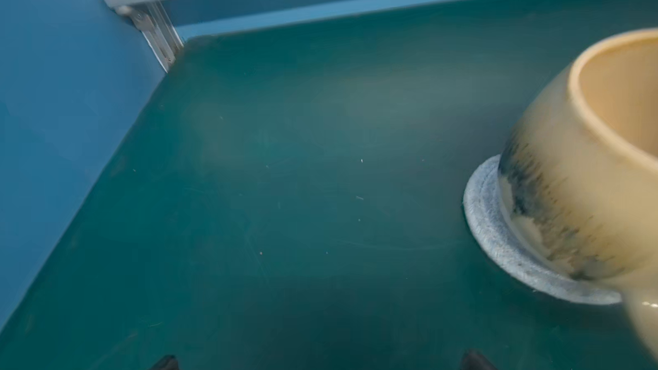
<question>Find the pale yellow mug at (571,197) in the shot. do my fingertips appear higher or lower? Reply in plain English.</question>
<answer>In the shot, the fingertips appear lower than the pale yellow mug at (571,197).</answer>
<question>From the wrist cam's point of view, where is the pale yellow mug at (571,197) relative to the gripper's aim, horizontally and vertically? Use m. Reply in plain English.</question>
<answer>0.098 meters right and 0.042 meters up, roughly.</answer>
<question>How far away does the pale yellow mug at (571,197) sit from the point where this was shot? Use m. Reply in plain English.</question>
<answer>The camera is 0.106 meters from the pale yellow mug at (571,197).</answer>
